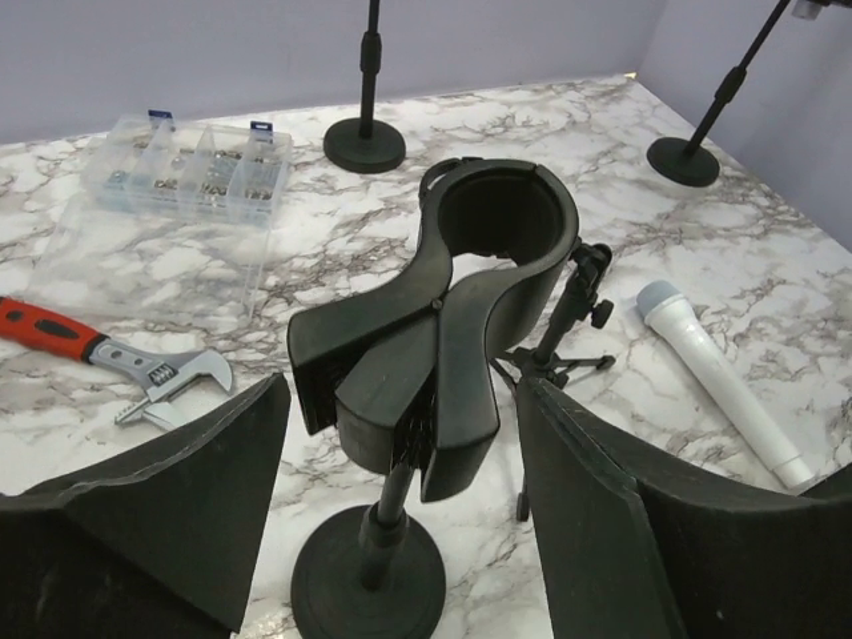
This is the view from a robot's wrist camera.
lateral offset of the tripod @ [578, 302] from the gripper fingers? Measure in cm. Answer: right by 11.0 centimetres
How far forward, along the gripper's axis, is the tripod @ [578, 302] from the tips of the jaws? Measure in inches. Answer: approximately 6.5 inches
